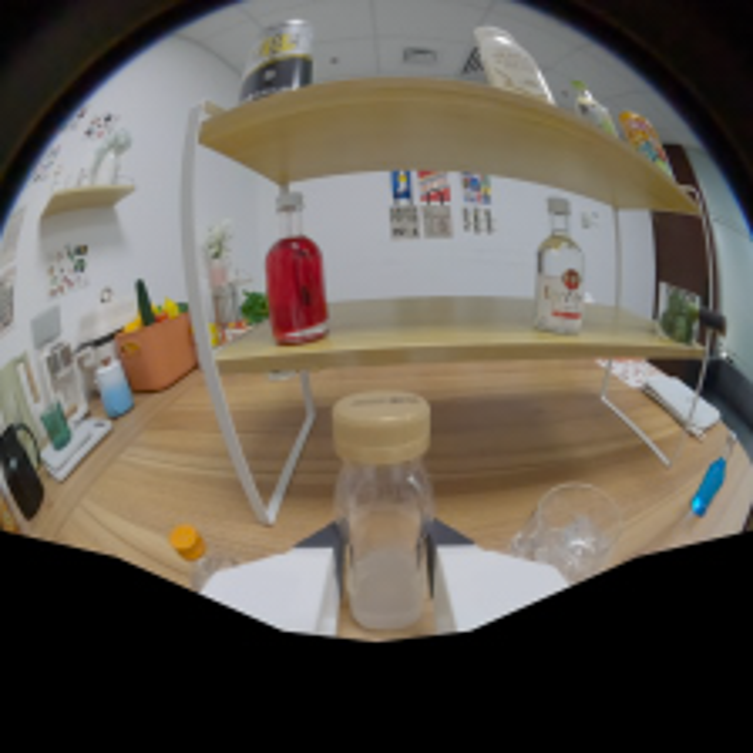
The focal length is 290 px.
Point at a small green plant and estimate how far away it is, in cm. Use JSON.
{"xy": [253, 307], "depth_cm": 127.7}
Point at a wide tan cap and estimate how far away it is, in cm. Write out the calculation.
Position in the image: (381, 425)
Edge pixels: (334, 428), (428, 428)
Size in pixels = 428 − 334 = 94 px
True size ≈ 3.1 cm
Distance from the camera = focal length × true size / size in pixels = 290 × 3.1 / 94 = 9.6 cm
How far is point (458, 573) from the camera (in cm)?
7.3
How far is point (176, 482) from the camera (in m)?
0.276
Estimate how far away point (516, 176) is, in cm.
25.9
